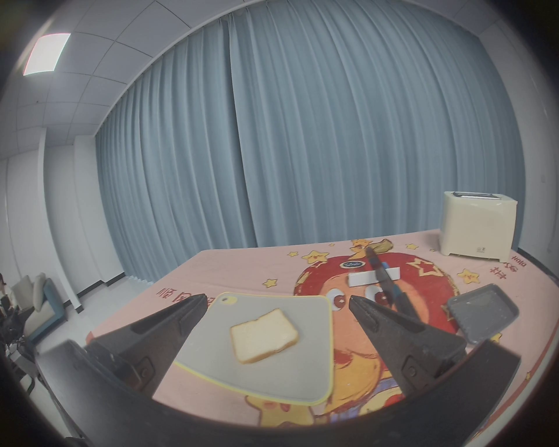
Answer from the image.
(1) So how far is the surface at (158, 162) from the surface at (289, 120)?
[1] 860 mm [2] 573 mm [3] 1289 mm [4] 382 mm
Solution: [3]
(2) Please report the distance between the lens and the surface at (289, 120).
[1] 888 mm [2] 546 mm
Solution: [1]
(3) Which is at a greater distance from the camera, the surface at (339, 121) or the surface at (147, 202)?
[1] the surface at (339, 121) [2] the surface at (147, 202)
Solution: [2]
(4) What's the camera's distance to the surface at (354, 299)?
[1] 136 mm [2] 88 mm
Solution: [2]
(5) need distance the surface at (313, 221) to the surface at (339, 121)
[1] 226 mm [2] 1166 mm [3] 390 mm [4] 674 mm
Solution: [4]
(6) How far into the scene is the surface at (158, 162), counting from the camera?
[1] 2408 mm [2] 1180 mm
Solution: [2]
(7) What's the depth of the surface at (408, 178) in this frame?
[1] 1664 mm [2] 196 mm [3] 400 mm [4] 816 mm
Solution: [4]
(8) I want to know how far the surface at (147, 202) is from the surface at (354, 299).
[1] 570 mm [2] 1061 mm [3] 306 mm [4] 1974 mm
Solution: [4]
